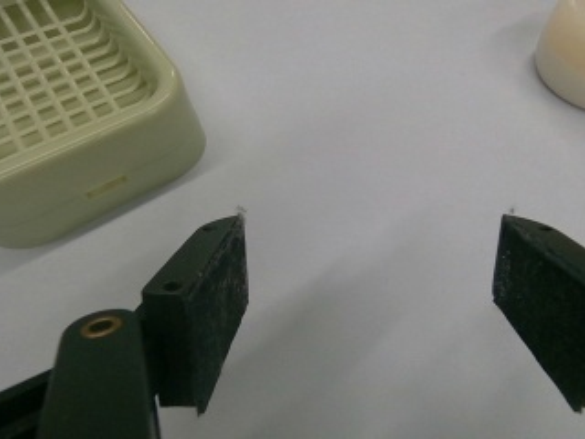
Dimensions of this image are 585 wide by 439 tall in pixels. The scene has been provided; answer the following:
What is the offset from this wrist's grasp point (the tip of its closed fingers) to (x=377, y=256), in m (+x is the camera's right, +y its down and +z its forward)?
(0.011, 0.006, 0.030)

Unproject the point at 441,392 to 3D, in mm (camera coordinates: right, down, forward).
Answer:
(46, 53, 118)

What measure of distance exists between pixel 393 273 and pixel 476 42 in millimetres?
146

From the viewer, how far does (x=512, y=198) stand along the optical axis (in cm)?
15.3

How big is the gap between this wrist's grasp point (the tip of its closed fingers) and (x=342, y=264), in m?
0.031

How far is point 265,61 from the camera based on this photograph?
7.89 inches

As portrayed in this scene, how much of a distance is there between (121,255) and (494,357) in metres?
0.132

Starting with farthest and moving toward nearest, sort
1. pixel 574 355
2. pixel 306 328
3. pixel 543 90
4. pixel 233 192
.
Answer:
pixel 543 90 > pixel 233 192 > pixel 306 328 > pixel 574 355

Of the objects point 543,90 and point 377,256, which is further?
point 543,90

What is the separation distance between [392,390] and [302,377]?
0.028 metres

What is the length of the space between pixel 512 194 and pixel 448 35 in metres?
0.106

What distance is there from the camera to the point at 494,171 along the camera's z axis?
0.161 meters

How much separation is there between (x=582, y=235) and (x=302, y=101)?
0.130 m

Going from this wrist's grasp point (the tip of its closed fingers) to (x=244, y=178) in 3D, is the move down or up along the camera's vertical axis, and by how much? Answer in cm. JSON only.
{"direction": "up", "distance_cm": 2.4}

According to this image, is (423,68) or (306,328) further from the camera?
(423,68)

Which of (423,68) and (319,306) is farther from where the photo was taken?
(423,68)

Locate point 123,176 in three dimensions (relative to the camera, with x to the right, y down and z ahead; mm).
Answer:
(-60, -15, 148)

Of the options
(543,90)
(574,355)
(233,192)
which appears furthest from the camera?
(543,90)

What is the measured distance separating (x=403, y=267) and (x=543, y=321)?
0.064 m

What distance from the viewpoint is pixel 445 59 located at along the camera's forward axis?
0.198 meters

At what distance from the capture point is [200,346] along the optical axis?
2.85 inches

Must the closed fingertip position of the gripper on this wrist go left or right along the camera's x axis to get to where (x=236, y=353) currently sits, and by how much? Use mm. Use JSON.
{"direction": "left", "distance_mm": 38}

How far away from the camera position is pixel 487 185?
0.157 meters

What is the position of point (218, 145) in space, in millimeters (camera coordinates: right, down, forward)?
(-31, -31, 172)

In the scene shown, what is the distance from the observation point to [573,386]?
0.226 feet

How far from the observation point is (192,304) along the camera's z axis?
0.069m

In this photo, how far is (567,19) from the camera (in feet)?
0.543
